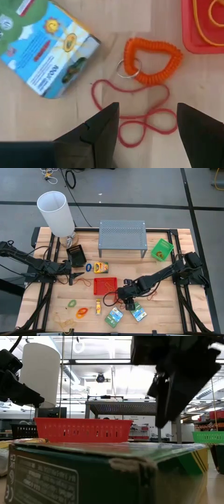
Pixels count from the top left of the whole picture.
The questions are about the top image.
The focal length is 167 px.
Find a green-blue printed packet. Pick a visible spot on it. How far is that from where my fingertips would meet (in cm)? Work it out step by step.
Where the fingertips would meet: at (150, 109), depth ≈ 10.9 cm
Green-blue printed packet: at (36, 44), depth ≈ 14.9 cm
Ahead = object depth - fingertip depth = 14.9 - 10.9 = 4.0 cm
Right of the fingertips ≈ -9.9 cm
Down from the fingertips ≈ -5.1 cm
Straight-line distance = sqrt(ahead^2 + right^2 + down^2) = sqrt(4.0^2 + (-9.9)^2 + (-5.1)^2) = 11.8 cm
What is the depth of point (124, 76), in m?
0.164
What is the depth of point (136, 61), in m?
0.163
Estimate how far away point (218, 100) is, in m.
0.152
